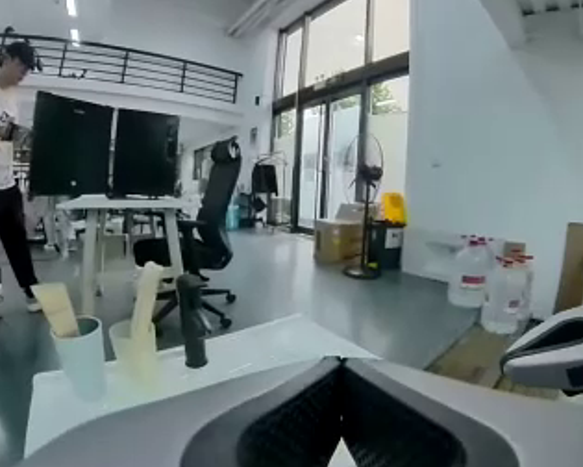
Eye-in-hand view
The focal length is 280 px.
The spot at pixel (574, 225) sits 156cm from the camera.
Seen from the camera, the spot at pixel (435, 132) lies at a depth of 256cm.
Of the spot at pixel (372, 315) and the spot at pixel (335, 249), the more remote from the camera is the spot at pixel (335, 249).
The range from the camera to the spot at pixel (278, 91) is 548cm.
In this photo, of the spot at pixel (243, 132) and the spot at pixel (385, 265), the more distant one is the spot at pixel (243, 132).
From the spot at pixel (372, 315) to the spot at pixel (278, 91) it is 515cm.
